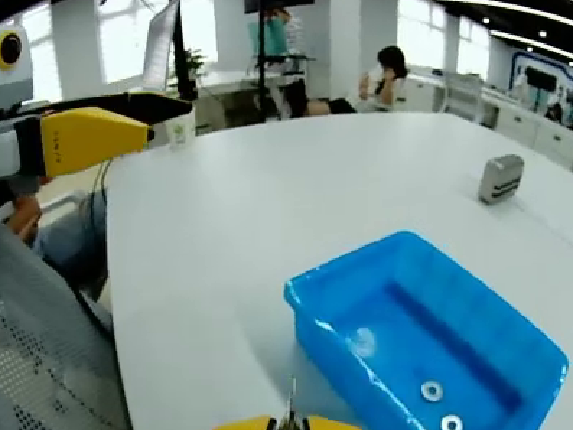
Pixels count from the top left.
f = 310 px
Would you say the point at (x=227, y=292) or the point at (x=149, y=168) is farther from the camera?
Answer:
The point at (x=149, y=168).
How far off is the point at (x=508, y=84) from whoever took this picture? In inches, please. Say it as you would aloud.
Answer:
Two hundred twelve inches.
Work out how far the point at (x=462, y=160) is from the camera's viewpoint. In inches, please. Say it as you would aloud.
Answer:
Twenty-two inches.
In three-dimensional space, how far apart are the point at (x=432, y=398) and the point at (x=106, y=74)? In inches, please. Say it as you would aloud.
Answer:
One hundred sixty-eight inches.
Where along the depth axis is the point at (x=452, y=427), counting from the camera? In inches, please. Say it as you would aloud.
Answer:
Five inches.
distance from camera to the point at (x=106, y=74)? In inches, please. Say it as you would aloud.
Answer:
One hundred twenty-three inches.
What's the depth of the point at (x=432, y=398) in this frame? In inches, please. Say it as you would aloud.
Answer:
Six inches.
